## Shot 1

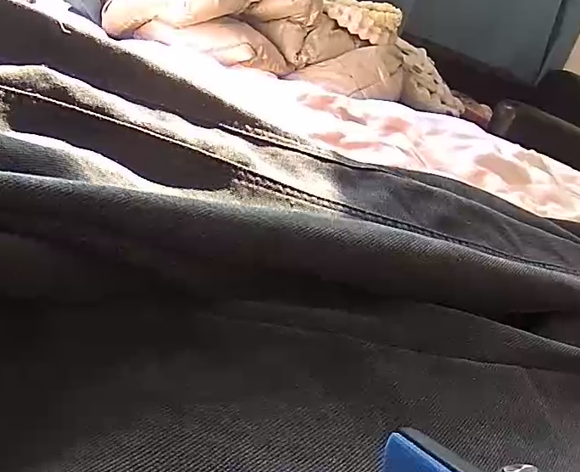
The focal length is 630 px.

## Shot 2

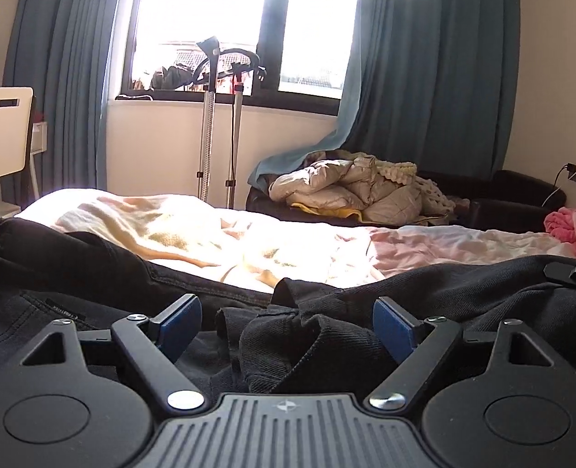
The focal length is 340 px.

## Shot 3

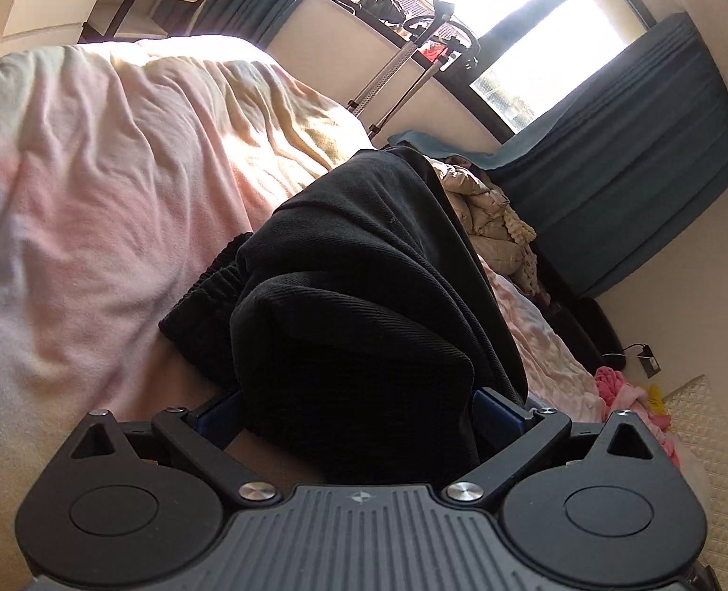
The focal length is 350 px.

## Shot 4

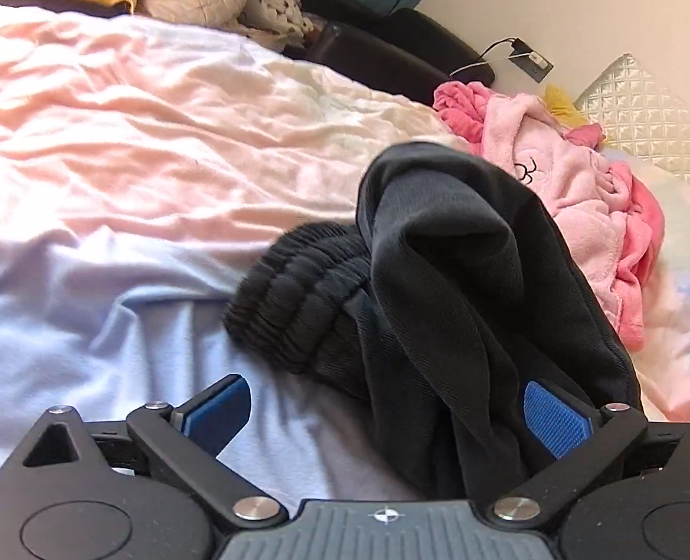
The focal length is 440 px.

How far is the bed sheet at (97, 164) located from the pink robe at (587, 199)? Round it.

22 in.

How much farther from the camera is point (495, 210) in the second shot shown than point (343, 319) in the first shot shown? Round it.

37 in.

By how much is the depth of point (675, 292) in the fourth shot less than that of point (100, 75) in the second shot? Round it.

32 in.

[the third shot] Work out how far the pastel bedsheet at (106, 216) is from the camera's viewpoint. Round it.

6 in.

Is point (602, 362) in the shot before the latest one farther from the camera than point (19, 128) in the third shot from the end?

Yes.

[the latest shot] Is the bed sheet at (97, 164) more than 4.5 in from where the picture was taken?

Yes.

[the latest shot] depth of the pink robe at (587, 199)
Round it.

21 in.

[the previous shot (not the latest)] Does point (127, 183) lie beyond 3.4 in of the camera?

Yes.

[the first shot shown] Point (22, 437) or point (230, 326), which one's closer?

Point (22, 437).

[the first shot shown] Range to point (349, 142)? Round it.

21 in.

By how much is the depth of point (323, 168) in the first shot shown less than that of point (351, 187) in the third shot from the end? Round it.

37 in.

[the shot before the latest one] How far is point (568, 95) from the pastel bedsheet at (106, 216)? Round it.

72 in.

